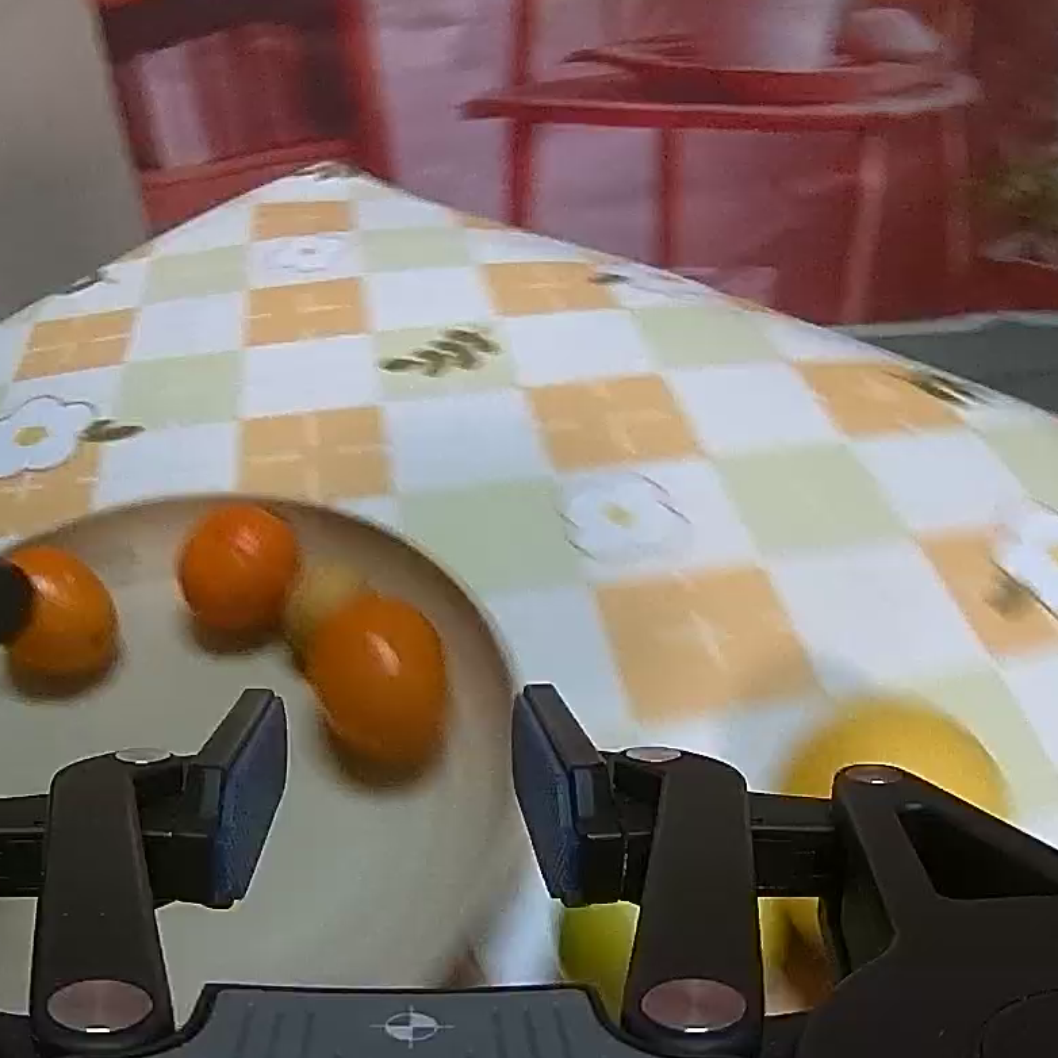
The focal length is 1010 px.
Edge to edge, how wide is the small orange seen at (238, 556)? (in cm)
3 centimeters
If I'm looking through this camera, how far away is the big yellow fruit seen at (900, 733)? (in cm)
18 centimeters
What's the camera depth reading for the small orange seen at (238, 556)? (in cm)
28 centimeters
